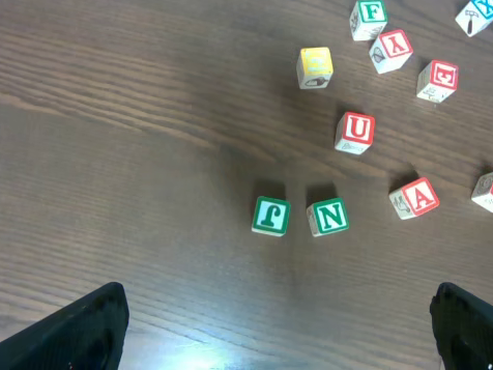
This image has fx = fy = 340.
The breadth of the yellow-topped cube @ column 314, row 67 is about 4 centimeters.
